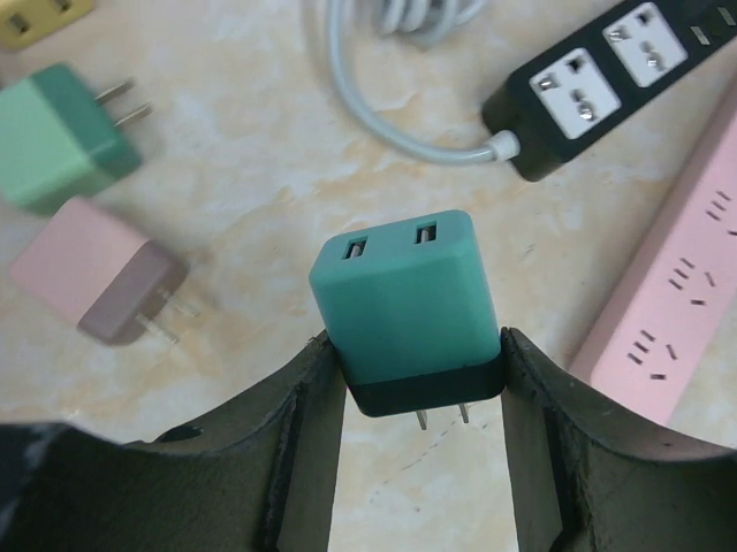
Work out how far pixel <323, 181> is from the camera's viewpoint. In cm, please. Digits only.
23.3

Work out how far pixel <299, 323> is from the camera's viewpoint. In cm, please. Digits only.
22.6

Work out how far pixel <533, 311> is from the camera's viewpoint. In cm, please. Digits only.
24.0

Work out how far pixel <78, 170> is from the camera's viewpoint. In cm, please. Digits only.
19.6

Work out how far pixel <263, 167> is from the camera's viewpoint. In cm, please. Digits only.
23.1

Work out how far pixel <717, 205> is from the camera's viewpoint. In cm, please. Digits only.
22.8

